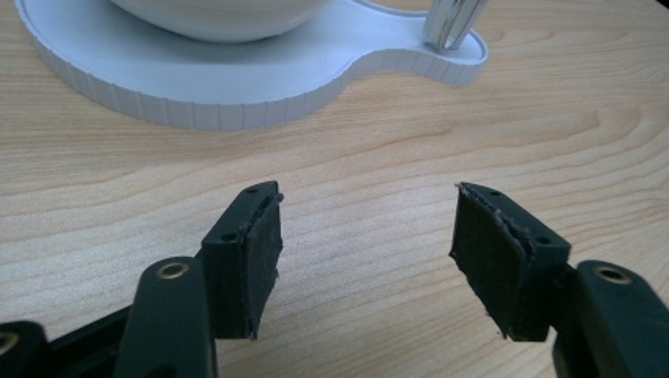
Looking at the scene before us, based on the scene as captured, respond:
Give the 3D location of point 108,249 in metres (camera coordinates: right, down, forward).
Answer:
(-0.076, 0.020, 0.113)

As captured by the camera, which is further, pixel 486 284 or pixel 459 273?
pixel 459 273

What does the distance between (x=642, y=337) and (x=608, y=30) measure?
1.372 ft

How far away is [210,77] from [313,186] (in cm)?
6.7

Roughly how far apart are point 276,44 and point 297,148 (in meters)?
0.061

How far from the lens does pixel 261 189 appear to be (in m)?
0.094

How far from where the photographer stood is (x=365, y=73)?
20.1 cm

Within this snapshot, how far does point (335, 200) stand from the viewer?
14.7cm

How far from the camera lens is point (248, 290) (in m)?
0.073

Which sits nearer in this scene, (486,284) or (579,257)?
(486,284)

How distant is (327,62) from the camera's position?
17.9cm

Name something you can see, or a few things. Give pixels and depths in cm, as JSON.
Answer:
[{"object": "stand", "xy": [198, 87], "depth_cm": 14.6}]

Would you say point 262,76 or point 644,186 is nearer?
point 262,76

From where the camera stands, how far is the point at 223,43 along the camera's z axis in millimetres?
160

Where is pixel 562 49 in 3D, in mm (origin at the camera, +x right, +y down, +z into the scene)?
(196, -121, 293)

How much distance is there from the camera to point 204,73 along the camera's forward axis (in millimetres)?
152

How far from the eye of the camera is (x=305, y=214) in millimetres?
139

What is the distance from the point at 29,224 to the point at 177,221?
4.5 cm
